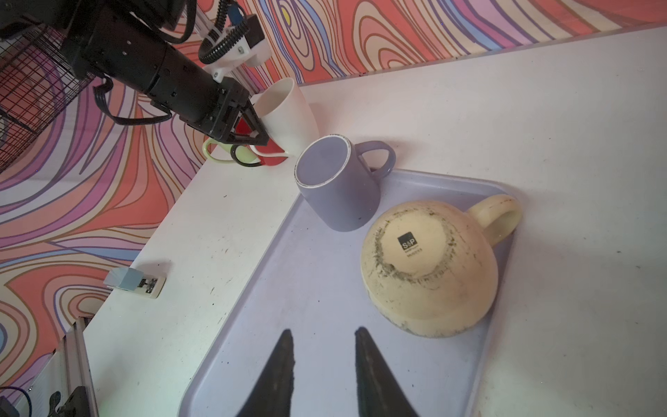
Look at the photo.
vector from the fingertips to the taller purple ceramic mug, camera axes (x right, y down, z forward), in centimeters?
2.1, -7.2, 15.3

